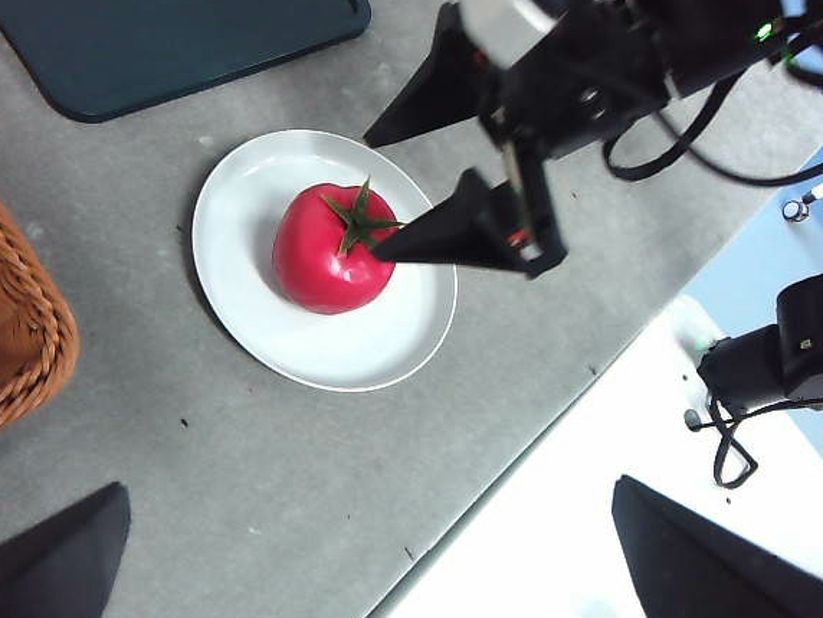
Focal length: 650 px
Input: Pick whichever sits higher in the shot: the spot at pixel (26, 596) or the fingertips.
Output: the fingertips
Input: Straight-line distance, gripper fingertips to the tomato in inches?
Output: approx. 11 in
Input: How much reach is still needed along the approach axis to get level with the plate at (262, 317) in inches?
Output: approx. 11 in
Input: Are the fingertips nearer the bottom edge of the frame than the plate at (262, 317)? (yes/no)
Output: yes
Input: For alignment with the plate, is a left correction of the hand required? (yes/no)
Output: yes
